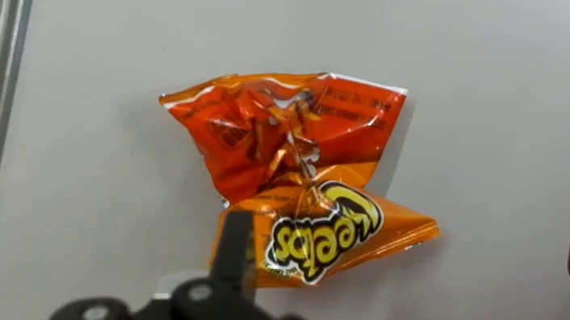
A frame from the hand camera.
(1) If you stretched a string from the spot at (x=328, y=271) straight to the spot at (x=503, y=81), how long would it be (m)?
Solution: About 0.137 metres, straight-line.
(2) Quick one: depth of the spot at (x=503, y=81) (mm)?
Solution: That's 313 millimetres.
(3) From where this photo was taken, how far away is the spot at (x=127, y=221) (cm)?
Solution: Looks like 31.3 centimetres.
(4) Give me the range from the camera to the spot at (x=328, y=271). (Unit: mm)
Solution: Roughly 293 millimetres from the viewpoint.
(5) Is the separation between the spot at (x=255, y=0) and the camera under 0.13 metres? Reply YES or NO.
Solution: NO
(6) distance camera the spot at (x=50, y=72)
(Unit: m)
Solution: I'd estimate 0.290 metres.
